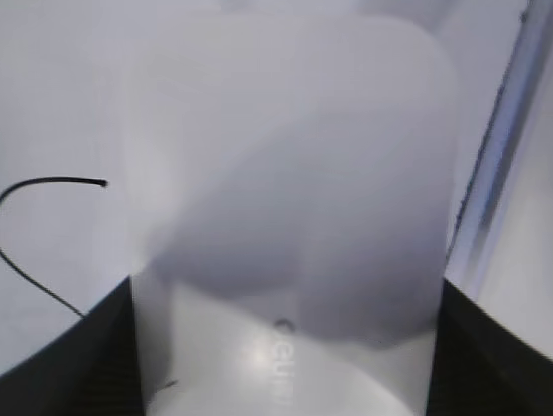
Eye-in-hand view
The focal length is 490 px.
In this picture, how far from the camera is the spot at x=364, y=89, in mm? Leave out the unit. 87
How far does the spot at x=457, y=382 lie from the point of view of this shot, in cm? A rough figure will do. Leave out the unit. 9
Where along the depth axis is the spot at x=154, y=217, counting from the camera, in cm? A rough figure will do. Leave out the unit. 9
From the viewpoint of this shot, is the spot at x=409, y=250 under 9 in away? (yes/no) yes
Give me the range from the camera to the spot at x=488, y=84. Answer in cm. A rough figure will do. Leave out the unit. 20
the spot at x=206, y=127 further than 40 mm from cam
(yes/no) yes
